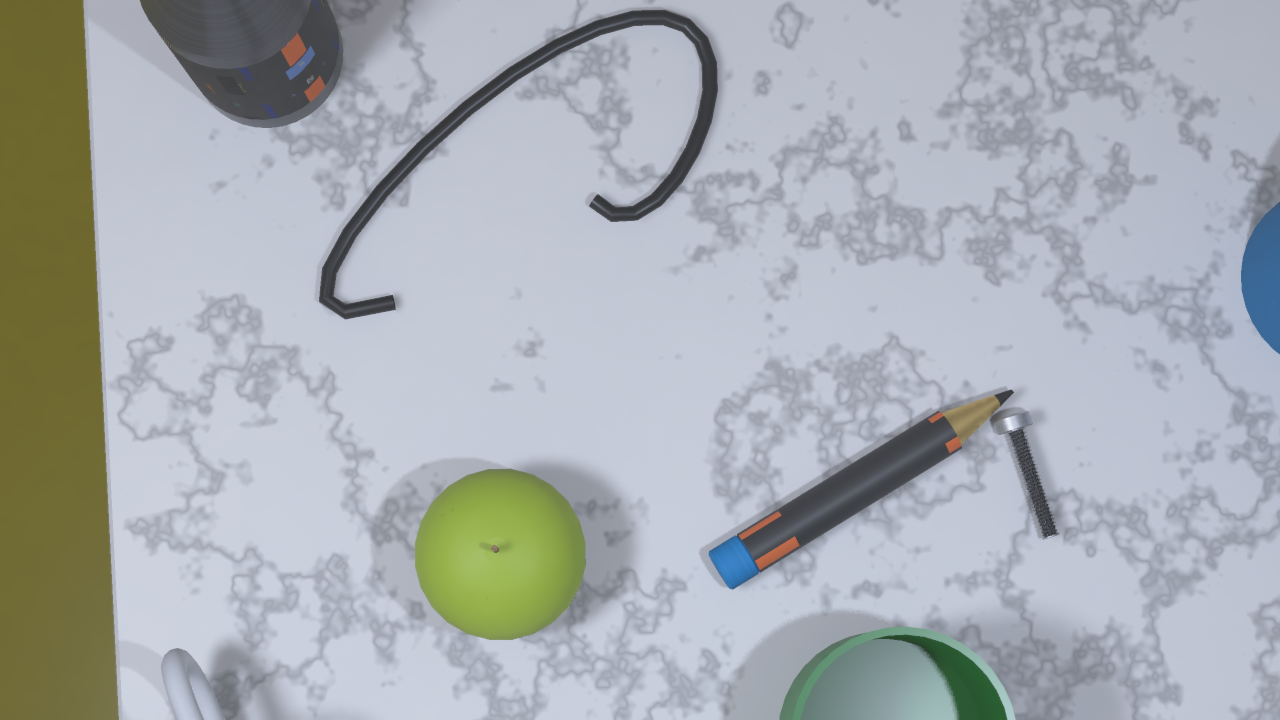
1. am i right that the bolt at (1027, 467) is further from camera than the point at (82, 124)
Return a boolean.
False
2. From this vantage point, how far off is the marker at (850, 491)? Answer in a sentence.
The distance from the camera to the marker at (850, 491) is 96.7cm.
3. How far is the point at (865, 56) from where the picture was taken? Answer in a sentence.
The depth at the point at (865, 56) is 101.1cm.
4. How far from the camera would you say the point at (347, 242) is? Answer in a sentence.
Seen from the camera, the point at (347, 242) lies at a depth of 99.3cm.
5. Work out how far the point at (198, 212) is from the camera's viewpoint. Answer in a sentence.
The depth at the point at (198, 212) is 100.1cm.
